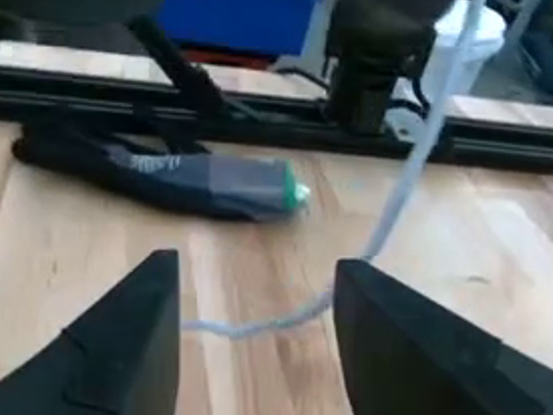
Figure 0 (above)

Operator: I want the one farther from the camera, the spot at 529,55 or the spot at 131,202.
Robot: the spot at 529,55
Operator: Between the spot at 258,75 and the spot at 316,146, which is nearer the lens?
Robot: the spot at 316,146
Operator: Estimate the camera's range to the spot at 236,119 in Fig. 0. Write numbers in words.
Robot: fifty-eight centimetres
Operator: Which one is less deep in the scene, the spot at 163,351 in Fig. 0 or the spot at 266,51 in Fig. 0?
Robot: the spot at 163,351 in Fig. 0
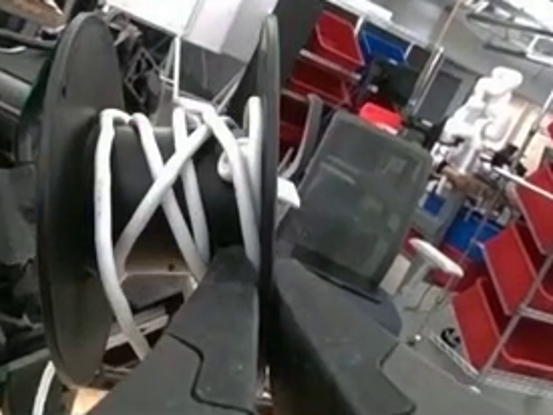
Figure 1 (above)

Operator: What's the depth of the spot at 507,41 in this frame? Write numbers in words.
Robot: five hundred seventy-seven centimetres
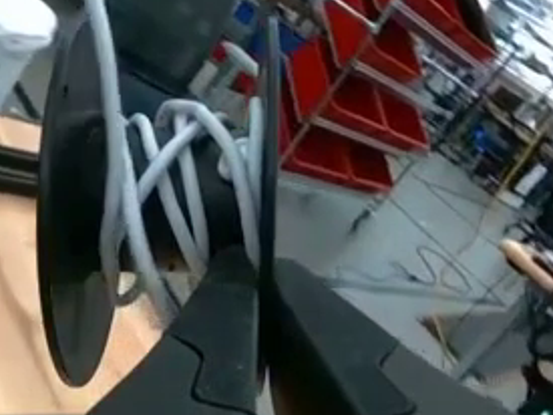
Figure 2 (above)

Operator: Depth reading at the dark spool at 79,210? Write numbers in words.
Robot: eleven centimetres
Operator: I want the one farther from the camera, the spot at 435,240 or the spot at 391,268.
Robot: the spot at 435,240
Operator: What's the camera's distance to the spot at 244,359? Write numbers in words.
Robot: seven centimetres
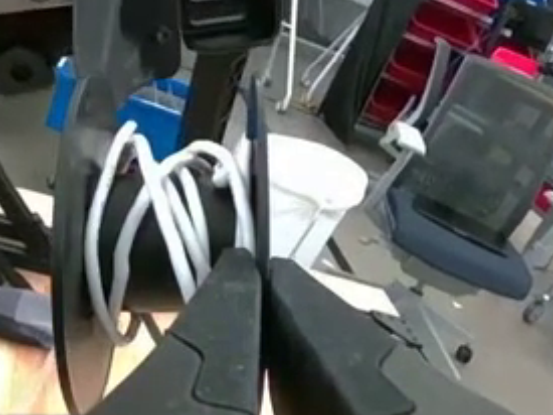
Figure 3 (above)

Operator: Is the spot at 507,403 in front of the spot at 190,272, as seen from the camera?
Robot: no
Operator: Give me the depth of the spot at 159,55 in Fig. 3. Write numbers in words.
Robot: twenty centimetres
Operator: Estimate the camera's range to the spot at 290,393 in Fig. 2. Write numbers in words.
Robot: nine centimetres
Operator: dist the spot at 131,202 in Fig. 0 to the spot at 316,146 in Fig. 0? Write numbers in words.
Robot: twenty centimetres
